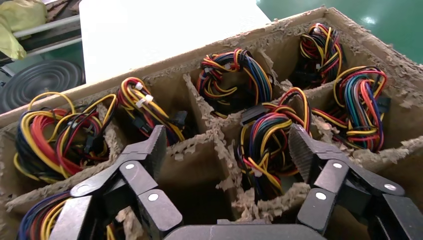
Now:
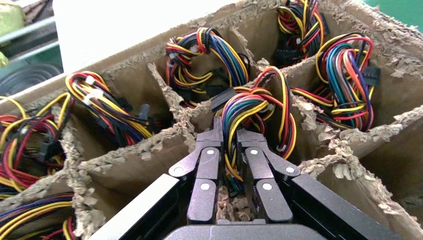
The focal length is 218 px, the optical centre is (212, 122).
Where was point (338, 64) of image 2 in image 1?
[356, 92]
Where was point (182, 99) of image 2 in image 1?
[213, 109]
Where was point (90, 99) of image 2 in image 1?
[142, 103]
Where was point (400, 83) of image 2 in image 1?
[408, 112]
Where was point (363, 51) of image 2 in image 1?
[377, 82]
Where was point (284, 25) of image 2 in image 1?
[305, 51]
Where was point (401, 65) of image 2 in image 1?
[409, 97]
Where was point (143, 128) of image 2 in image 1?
[179, 131]
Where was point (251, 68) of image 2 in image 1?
[275, 87]
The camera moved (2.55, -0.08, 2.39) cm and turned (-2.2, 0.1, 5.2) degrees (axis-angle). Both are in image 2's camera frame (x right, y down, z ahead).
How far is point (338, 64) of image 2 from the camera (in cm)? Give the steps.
In image 1: (356, 92)
Lens distortion: small
Corrected for the turn = (356, 92) rotated by (2.2, -0.1, -5.2) degrees = (353, 70)
Disparity in x = 353 − 338 = 15 px
Pixels from centre = 353 − 212 = 141 px
Depth = (focal length × move right − pixels from centre × move ahead) ÷ disparity = (218 × 2.55 − 141 × 2.39) ÷ 15 = (555.9 − 336.99) ÷ 15 = 218.91 ÷ 15 = 14.6 cm
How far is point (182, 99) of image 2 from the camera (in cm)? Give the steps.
In image 1: (213, 109)
Lens distortion: small
Corrected for the turn = (213, 109) rotated by (2.2, -0.1, -5.2) degrees = (211, 101)
Disparity in x = 211 − 182 = 29 px
Pixels from centre = 211 − 212 = -1 px
Depth = (focal length × move right − pixels from centre × move ahead) ÷ disparity = (218 × 2.55 − (-1) × 2.39) ÷ 29 = (555.9 − (-2.39)) ÷ 29 = 558.29 ÷ 29 = 19.3 cm
